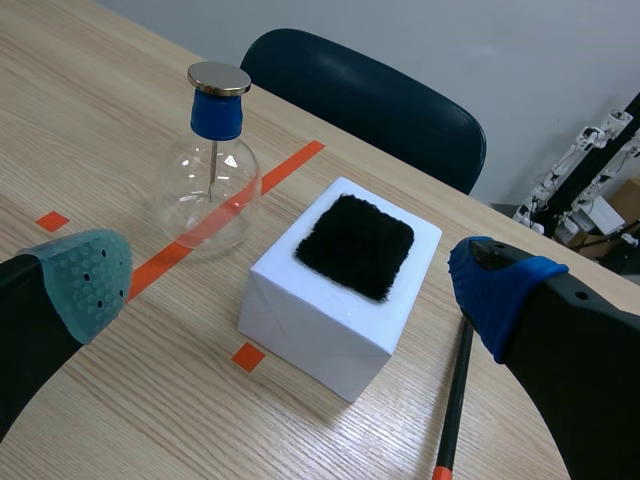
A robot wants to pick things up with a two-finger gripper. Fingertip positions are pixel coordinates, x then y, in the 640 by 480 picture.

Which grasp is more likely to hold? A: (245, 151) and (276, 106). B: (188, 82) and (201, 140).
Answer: B

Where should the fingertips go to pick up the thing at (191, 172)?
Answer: [[182, 119], [255, 117]]

